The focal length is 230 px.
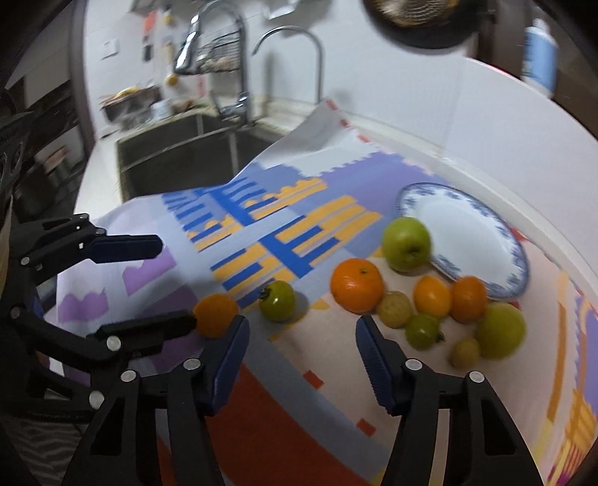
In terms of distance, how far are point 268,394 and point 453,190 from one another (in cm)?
38.0

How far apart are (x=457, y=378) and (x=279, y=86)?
696mm

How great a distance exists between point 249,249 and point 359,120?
37.9cm

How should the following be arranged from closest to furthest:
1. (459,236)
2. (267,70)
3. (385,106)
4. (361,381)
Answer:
(361,381) → (459,236) → (385,106) → (267,70)

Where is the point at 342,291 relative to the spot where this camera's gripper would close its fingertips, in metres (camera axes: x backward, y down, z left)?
(-0.034, -0.011, -0.028)

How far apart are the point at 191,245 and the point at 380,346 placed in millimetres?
204

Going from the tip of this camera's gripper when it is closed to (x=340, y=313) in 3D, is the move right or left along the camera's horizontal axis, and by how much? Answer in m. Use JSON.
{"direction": "right", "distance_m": 0.029}

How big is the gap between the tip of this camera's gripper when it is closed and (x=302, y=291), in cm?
6.0

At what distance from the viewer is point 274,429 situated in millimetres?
115

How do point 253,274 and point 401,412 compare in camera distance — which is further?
point 253,274

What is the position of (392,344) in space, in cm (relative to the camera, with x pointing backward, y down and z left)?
(-8.6, 3.6, -3.7)

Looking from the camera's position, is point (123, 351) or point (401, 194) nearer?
point (123, 351)

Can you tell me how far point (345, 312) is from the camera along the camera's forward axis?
17.6 cm

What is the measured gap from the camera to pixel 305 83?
449mm

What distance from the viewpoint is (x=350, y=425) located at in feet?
0.386

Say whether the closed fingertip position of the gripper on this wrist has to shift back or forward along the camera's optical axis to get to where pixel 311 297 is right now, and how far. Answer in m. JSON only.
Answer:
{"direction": "forward", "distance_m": 0.056}

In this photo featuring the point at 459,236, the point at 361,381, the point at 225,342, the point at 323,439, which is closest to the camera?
the point at 225,342

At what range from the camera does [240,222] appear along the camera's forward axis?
0.803 ft

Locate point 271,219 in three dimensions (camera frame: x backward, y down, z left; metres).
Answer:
(-0.249, -0.041, 0.034)

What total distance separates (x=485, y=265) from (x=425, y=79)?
1.038ft

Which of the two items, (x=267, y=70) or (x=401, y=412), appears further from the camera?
(x=267, y=70)

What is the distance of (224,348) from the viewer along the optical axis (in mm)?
83

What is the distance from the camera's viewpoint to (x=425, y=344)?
0.466 feet

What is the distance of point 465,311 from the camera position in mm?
152

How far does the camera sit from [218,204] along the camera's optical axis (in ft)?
0.874

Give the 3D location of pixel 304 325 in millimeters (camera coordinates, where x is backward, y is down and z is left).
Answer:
(-168, 51, -1)
